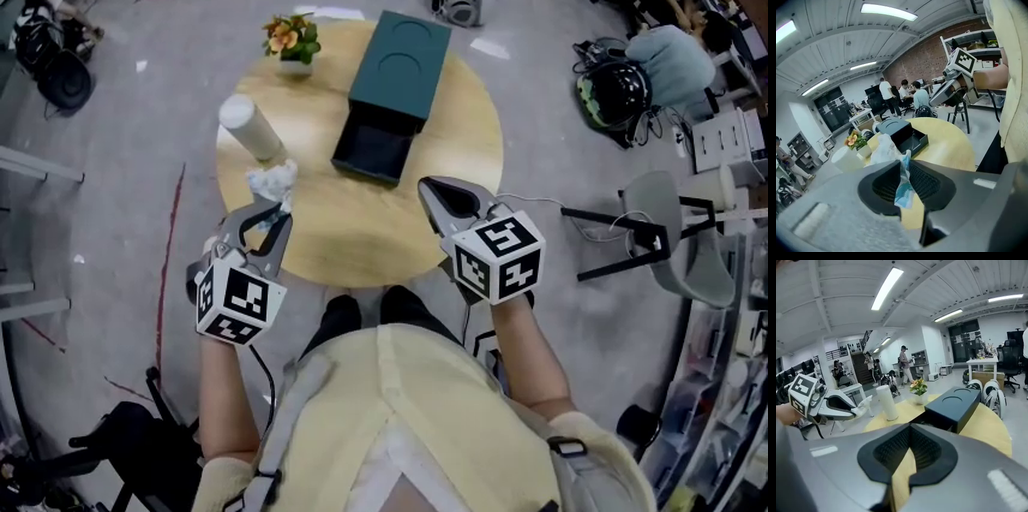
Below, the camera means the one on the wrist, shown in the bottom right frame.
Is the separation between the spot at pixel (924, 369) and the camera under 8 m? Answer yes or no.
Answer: yes
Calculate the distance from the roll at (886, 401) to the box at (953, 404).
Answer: ~0.29 m
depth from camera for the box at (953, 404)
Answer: ~0.27 m
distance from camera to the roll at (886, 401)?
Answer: ~0.38 m
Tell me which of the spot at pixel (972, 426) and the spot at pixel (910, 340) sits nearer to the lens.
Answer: the spot at pixel (972, 426)
